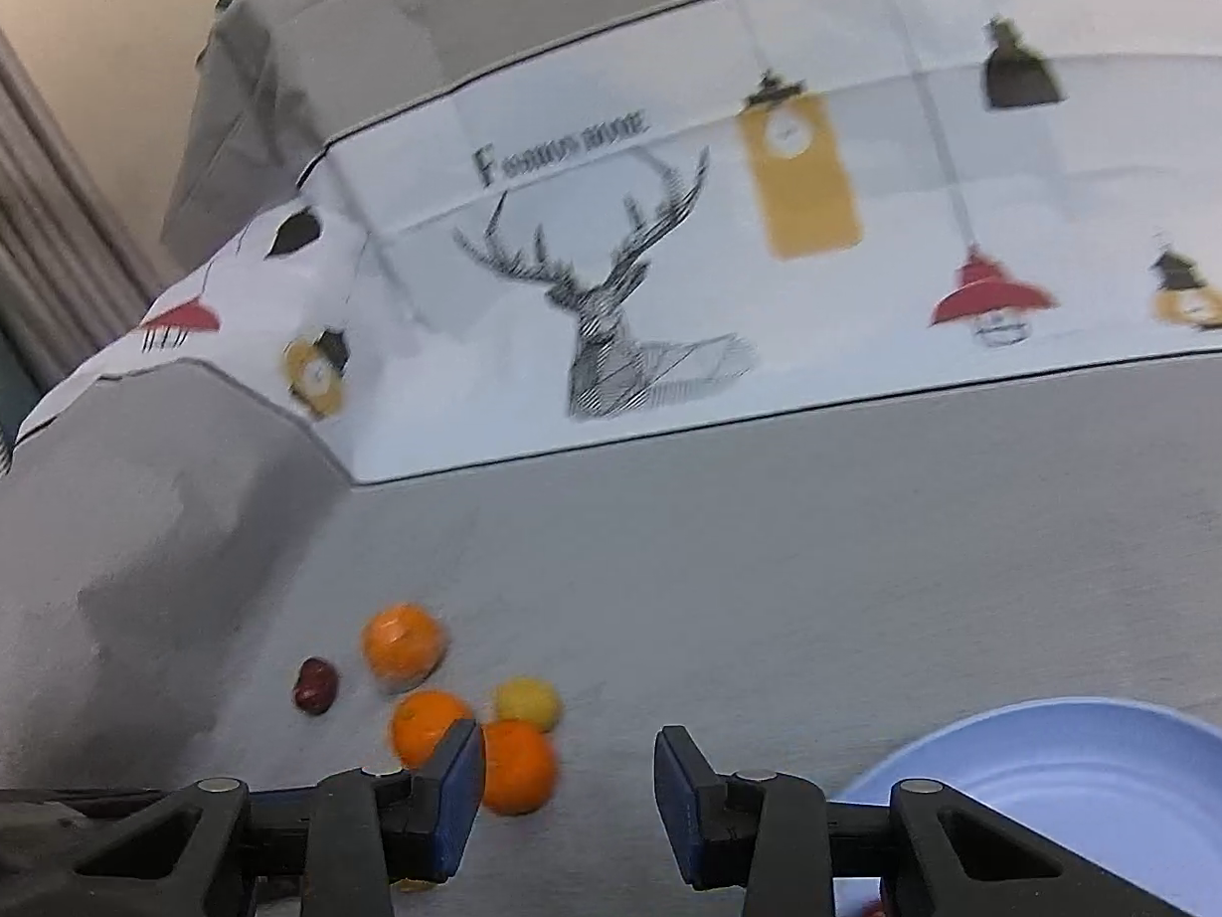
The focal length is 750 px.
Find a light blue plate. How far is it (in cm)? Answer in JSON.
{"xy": [1163, 800], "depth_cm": 17.0}
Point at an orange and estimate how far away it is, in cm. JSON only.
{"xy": [523, 768], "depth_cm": 27.4}
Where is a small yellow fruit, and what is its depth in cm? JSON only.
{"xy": [523, 696], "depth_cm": 30.2}
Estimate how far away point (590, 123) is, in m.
0.449
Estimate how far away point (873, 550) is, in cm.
30.5
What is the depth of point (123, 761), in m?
0.319
